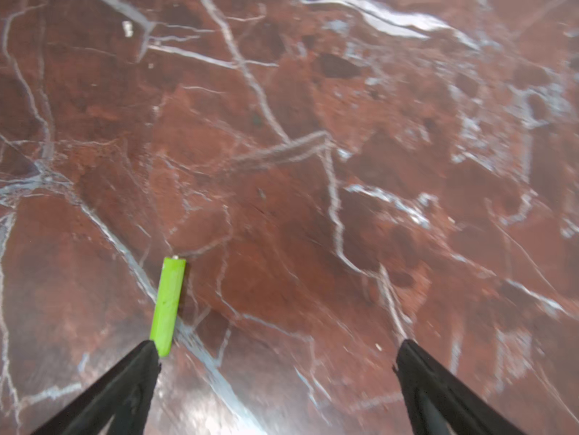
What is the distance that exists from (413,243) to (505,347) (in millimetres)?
83

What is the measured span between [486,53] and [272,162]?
0.166m

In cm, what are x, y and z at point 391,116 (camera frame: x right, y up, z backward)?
(6.3, 5.9, -15.6)

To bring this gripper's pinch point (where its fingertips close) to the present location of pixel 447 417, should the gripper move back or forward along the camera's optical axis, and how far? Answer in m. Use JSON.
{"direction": "back", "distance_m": 0.024}

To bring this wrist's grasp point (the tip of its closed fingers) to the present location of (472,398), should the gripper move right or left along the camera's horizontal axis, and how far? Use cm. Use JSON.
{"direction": "right", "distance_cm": 5.4}

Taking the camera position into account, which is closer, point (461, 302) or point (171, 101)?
point (171, 101)

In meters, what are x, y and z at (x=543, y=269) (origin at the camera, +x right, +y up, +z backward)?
(0.164, -0.031, -0.166)

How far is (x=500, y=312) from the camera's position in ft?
0.517

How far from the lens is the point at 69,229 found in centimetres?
11.7

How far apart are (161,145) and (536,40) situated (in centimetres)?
26.3

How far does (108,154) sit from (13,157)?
44 mm

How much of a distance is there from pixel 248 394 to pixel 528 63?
27.1cm

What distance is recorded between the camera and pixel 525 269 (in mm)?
164

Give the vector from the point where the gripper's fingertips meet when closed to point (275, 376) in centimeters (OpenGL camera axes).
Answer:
(-0.2, -2.8, -3.6)

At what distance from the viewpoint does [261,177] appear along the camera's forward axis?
0.450 feet

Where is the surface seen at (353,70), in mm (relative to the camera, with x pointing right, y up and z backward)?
(40, 86, -154)

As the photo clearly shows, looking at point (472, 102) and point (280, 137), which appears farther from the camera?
point (472, 102)

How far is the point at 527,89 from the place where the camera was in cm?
17.7

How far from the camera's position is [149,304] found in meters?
0.121

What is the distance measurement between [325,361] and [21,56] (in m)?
0.221

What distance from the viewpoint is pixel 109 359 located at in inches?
4.56

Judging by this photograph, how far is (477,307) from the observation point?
0.155 meters

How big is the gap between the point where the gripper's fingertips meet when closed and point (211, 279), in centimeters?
5.3

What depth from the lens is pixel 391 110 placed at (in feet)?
0.511

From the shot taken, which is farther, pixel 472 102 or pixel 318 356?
pixel 472 102
